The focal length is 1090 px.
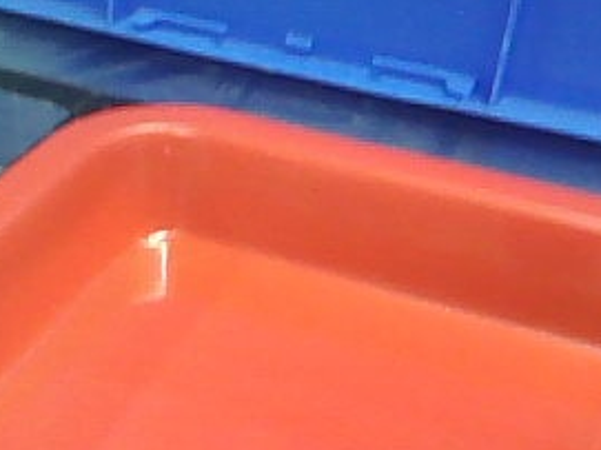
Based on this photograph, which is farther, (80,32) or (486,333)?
(80,32)

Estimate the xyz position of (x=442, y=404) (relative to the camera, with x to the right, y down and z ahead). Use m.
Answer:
(0.032, 0.041, 0.252)

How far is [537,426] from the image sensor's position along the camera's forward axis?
24.9 cm

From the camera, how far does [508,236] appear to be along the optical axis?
0.269 meters

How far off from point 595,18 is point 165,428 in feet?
0.622

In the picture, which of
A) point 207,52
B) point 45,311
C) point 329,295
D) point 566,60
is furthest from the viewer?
point 207,52

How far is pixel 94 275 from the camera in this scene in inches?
10.89

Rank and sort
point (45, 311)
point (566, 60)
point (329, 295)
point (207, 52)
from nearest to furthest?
point (45, 311)
point (329, 295)
point (566, 60)
point (207, 52)

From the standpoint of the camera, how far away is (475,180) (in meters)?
0.276

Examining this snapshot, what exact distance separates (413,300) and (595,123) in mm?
108

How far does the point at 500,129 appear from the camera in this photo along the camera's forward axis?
36.5 centimetres

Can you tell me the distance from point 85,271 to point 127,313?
1.6 centimetres

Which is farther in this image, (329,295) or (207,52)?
(207,52)

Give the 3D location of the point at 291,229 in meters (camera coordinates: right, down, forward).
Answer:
(-0.002, 0.001, 0.287)

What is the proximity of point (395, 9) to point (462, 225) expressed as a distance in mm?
117

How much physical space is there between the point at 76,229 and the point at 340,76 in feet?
0.442

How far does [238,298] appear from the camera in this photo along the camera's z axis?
279mm

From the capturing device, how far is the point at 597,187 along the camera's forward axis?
0.340 metres

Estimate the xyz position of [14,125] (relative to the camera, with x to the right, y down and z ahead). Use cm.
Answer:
(-9.4, -3.3, 35.5)

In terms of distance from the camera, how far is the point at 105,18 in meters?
0.403

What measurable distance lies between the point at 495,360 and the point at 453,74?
129mm

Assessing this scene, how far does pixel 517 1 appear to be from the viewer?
34.8 cm

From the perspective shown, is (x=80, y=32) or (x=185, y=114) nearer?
(x=185, y=114)
